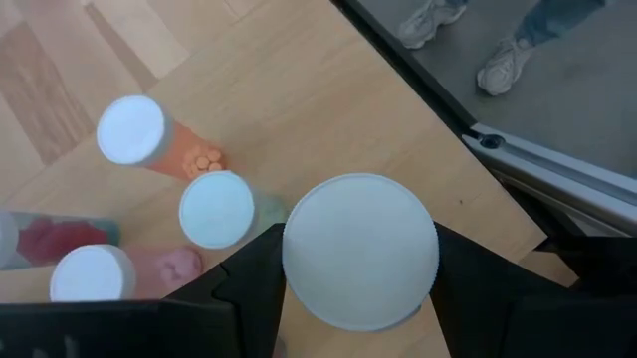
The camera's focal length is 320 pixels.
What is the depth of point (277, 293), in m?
0.09
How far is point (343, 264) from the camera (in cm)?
8.7
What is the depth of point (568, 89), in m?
0.74
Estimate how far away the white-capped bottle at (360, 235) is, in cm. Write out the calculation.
True span ~ 4.2 cm
Endpoints: (360, 173), (360, 330)
Apparent span = 330 - 173 = 157 px
Depth = focal length * true span / apparent span = 320 * 4.2 / 157 = 8.6 cm
